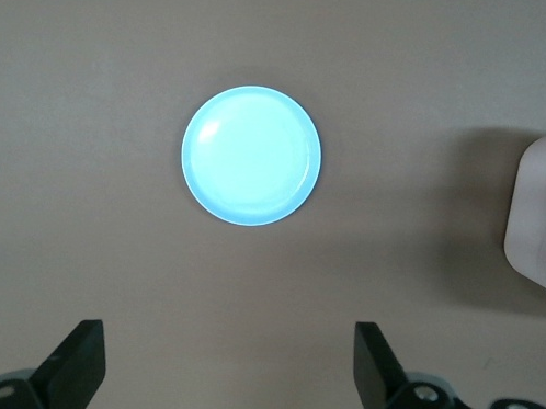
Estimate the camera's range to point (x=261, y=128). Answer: roughly 57.3 cm
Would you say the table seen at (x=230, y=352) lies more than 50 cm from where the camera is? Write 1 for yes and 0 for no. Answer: 1
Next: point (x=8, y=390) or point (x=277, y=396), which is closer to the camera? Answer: point (x=8, y=390)
